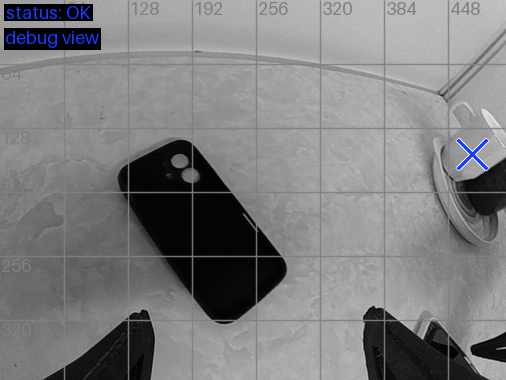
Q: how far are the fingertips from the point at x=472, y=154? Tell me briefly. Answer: Estimated at 40.5 centimeters.
